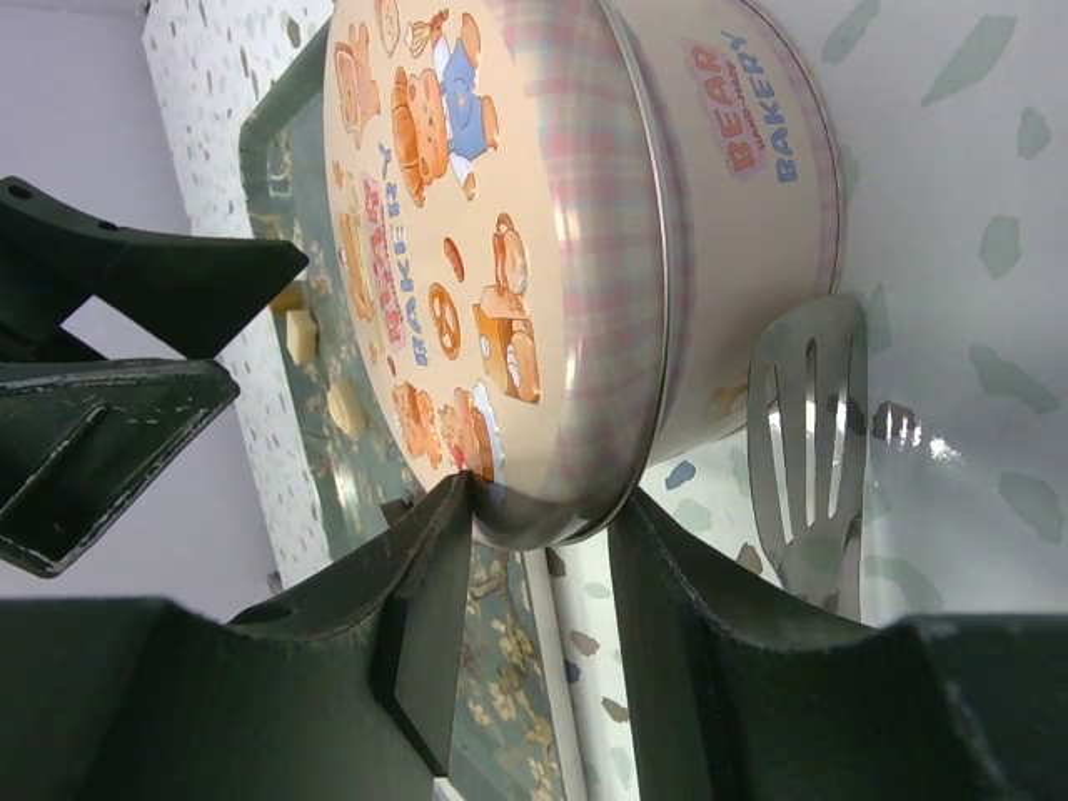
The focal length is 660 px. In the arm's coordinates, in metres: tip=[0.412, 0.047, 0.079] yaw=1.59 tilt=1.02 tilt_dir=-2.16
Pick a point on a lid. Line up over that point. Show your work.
Lid: pixel (494, 209)
Spot straight below the gripper: (735, 420)
Error right in the image ≈ 0.010 m (measured parallel to the ground, though from here the point appears left of the landing spot)
Error up in the image ≈ 0.063 m
Image right, in the arm's axes = (cos(yaw), sin(yaw)) = (cos(1.59), sin(1.59)) = (-0.019, 1.000)
Image up, in the arm's axes = (-sin(yaw), cos(yaw)) = (-1.000, -0.019)
Move = error right * image right + error up * image up = 0.010 * (-0.019, 1.000) + 0.063 * (-1.000, -0.019) = (-0.063, 0.009) m
Goal = tip + move = (0.412, 0.047) + (-0.063, 0.009) = (0.349, 0.056) m
Distance to move = sqrt((-0.063)^2 + 0.009^2) = 0.064 m
Lined up before the move (within 0.02 m)? 0.064 >= 0.02, so no
